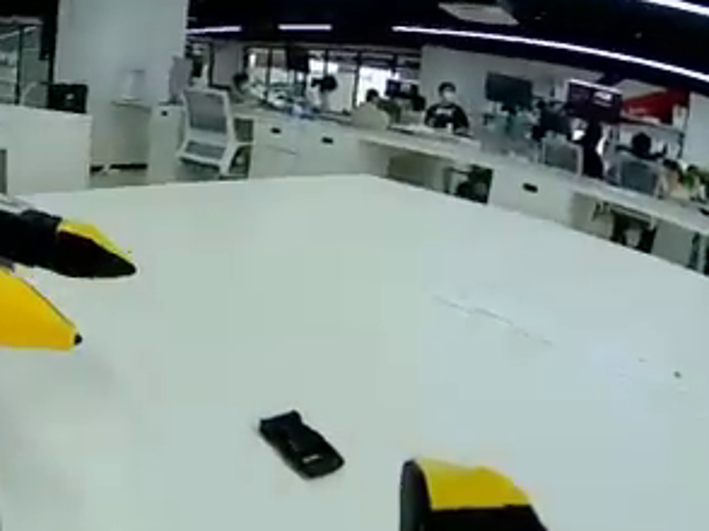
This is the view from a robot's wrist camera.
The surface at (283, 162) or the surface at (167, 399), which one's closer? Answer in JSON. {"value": "surface at (167, 399)"}
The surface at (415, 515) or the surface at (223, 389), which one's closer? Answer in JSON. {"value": "surface at (415, 515)"}
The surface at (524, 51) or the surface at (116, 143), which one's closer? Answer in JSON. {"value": "surface at (116, 143)"}
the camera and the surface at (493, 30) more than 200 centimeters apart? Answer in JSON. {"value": true}
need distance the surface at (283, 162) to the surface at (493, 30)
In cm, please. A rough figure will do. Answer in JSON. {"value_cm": 350}
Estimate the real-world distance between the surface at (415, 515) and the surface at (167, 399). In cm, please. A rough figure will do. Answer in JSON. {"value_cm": 17}
